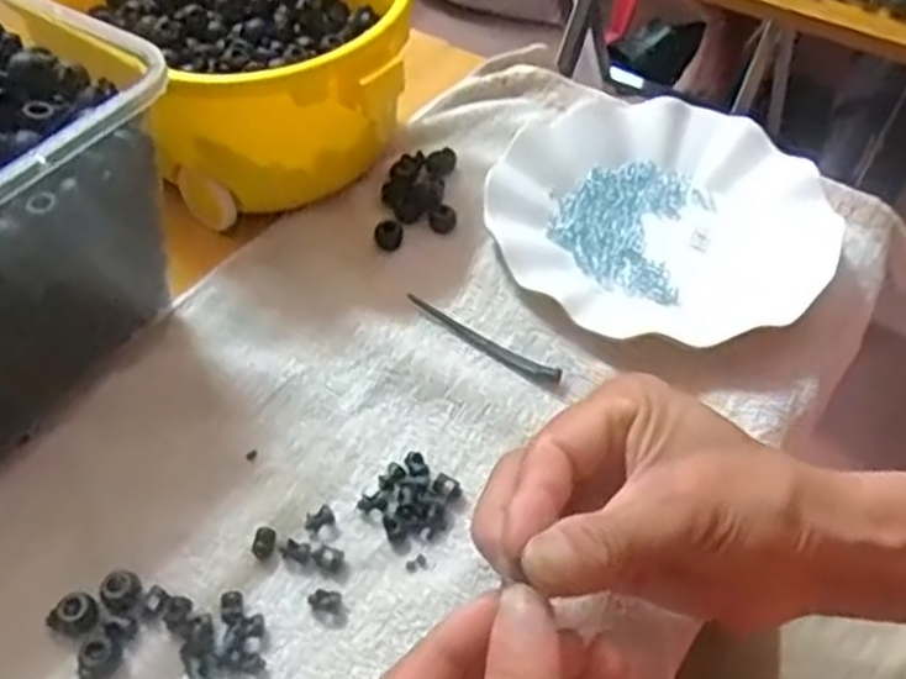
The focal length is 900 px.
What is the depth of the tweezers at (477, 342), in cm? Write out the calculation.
Opposite edges: (408, 298), (562, 376)
Real span parallel to the image plane ≈ 8.5 cm
Span in the image = √((562 - 408)² + (376 - 298)²) = 173 px
Depth = focal length · real span / span in the image = 900 · 8.5 / 173 = 44.2 cm
